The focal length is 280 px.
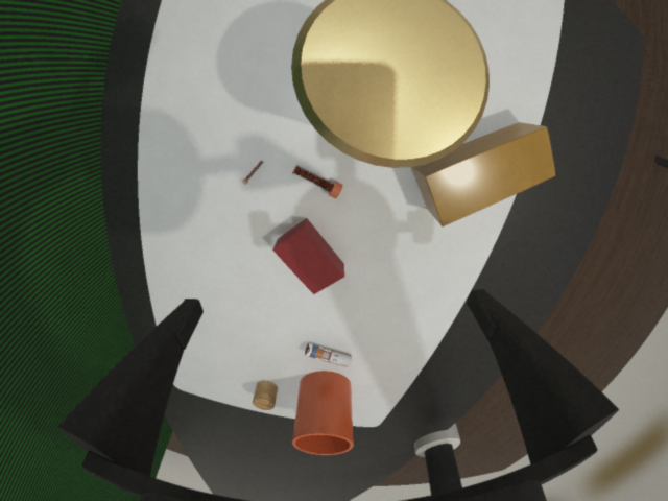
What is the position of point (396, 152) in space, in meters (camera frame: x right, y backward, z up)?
(0.022, -0.092, 0.034)

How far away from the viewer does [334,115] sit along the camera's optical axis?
0.086 meters

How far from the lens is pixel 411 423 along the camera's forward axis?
1.263 ft

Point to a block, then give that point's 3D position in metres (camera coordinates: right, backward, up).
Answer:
(309,257), at (-0.019, -0.214, -0.005)

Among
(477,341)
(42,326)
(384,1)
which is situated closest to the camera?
(384,1)

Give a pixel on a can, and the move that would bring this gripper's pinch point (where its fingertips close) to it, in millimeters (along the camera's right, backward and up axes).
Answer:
(390, 78), offset (19, 21, 78)

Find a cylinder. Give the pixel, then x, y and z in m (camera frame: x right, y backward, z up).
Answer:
(265, 396), at (-0.084, -0.304, -0.180)

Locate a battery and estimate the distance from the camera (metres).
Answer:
[328, 355], 0.281 metres

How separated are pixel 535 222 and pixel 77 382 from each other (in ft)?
3.064

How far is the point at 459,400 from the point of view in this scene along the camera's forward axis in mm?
355

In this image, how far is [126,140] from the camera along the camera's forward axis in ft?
0.614

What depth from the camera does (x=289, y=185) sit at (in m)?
0.209

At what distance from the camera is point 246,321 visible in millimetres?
276

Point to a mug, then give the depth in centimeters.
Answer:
[324,413], 25.8 centimeters

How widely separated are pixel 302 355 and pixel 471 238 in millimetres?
217

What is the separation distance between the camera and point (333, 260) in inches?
8.68

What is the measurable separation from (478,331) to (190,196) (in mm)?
330

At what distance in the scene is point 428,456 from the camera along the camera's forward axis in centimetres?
39.0

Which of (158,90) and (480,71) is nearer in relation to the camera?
(480,71)

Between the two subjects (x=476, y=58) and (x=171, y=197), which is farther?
(x=171, y=197)

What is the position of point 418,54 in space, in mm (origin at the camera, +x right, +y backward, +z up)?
(28, -75, 66)

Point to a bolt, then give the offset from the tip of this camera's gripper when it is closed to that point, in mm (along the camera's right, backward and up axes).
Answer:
(320, 182), offset (-10, -98, 70)

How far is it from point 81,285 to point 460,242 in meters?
0.745
